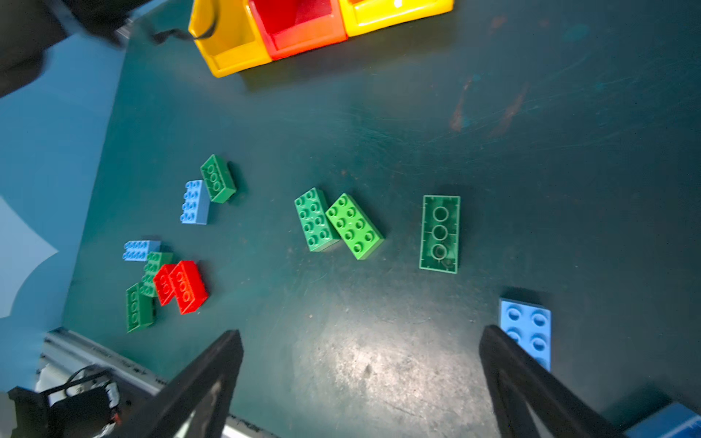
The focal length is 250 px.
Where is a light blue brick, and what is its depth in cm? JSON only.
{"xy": [195, 207], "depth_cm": 37.5}
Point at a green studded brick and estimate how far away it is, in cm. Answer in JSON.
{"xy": [220, 184], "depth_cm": 35.7}
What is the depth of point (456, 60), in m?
0.264
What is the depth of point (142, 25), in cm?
61.3
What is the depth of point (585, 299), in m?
0.189
